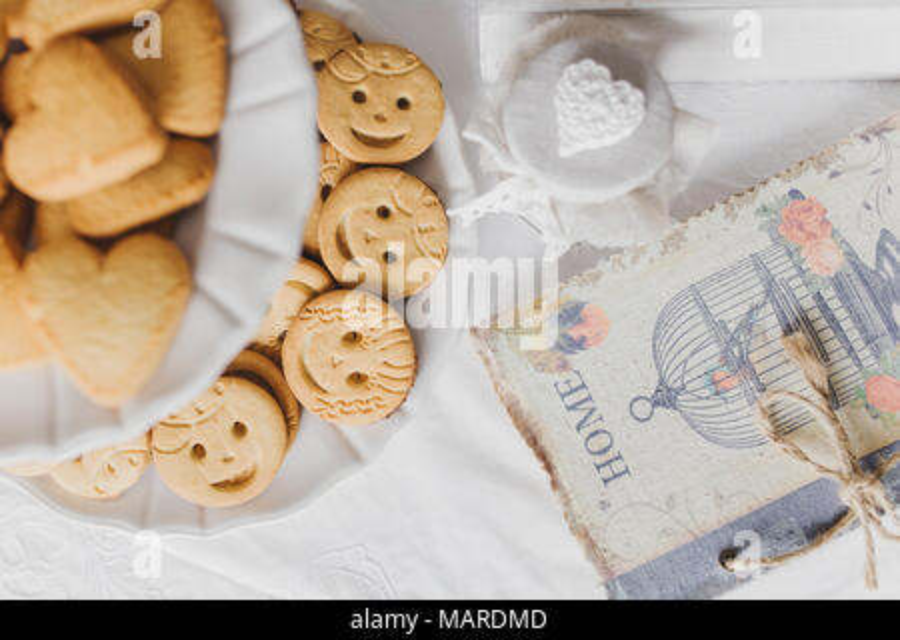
> Between the heart-shaped cookie located at column 109, row 311 and the round cookie located at column 223, row 445, which is further from where the shot was taken?
The more distant is the round cookie.
> What's the distance from my viewpoint to the cookie with embossed face located at column 351, row 359? Round it.
About 0.55 m from the camera.
> Width across the round cookie located at column 223, row 445, please. Round it.
Best guess: 0.06 m.
> If I drew a straight line from the cookie with embossed face located at column 351, row 359 to the round cookie located at column 223, row 445, how long would it be? Round it.
roughly 0.07 m
> From this photo, how wide is the cookie with embossed face located at column 351, row 359? Round it.
It measures about 0.06 m.
> How wide does the heart-shaped cookie located at column 109, row 311 measure? Round it.
Looks like 0.05 m.
